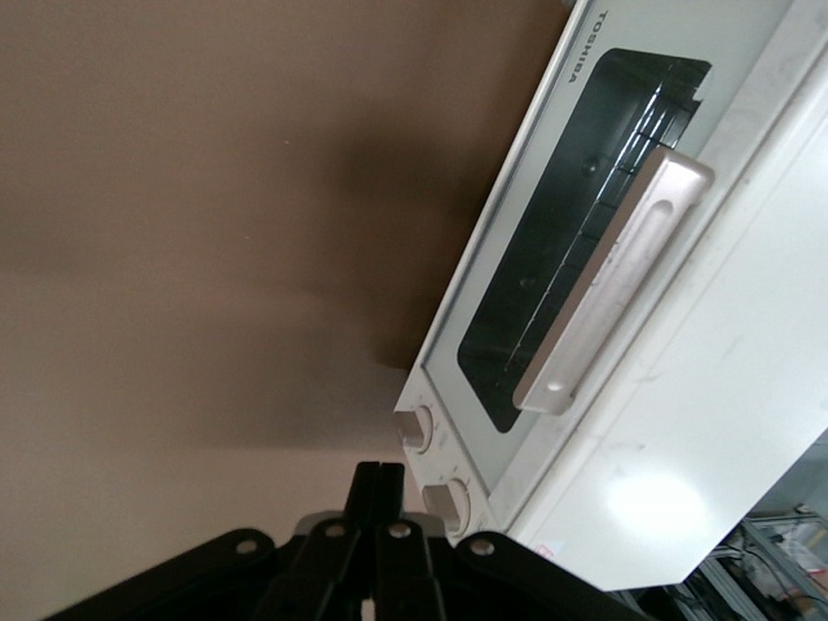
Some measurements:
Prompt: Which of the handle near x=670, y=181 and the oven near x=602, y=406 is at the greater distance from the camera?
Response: The oven.

